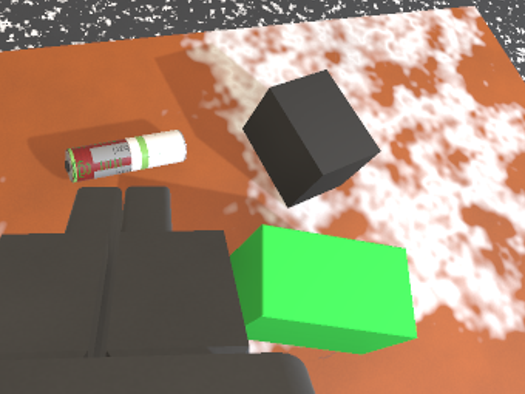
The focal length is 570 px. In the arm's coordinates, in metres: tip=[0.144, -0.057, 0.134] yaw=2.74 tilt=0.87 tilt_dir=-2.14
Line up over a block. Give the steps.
Block: at (323, 291)
Going straight down, the gripper lands at: (98, 284)
Offset right in the image ≈ 0.075 m
Offset up in the image ≈ -0.010 m
Image right, in the arm's axes = (cos(yaw), sin(yaw)) = (cos(2.74), sin(2.74)) = (-0.920, 0.391)
Image up, in the arm's axes = (-sin(yaw), cos(yaw)) = (-0.391, -0.920)
Move = offset right × image right + offset up × image up = 0.075 × (-0.920, 0.391) + (-0.010) × (-0.391, -0.920) = (-0.065, 0.039) m
Target = tip + move = (0.144, -0.057) + (-0.065, 0.039) = (0.079, -0.018) m
Length of the move = √((-0.065)² + 0.039²) = 0.076 m
Already lined up (within 0.02 m)? 0.076 ≥ 0.02, so no
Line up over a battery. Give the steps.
Battery: at (124, 155)
Going straight down, the gripper lands at: (98, 284)
Offset right in the image ≈ 0.007 m
Offset up in the image ≈ 0.050 m
Image right, in the arm's axes = (cos(yaw), sin(yaw)) = (cos(2.74), sin(2.74)) = (-0.920, 0.391)
Image up, in the arm's axes = (-sin(yaw), cos(yaw)) = (-0.391, -0.920)
Move = offset right × image right + offset up × image up = 0.007 × (-0.920, 0.391) + 0.050 × (-0.391, -0.920) = (-0.026, -0.043) m
Target = tip + move = (0.144, -0.057) + (-0.026, -0.043) = (0.118, -0.100) m
Length of the move = √((-0.026)² + (-0.043)²) = 0.050 m
Already lined up (within 0.02 m)? 0.050 ≥ 0.02, so no
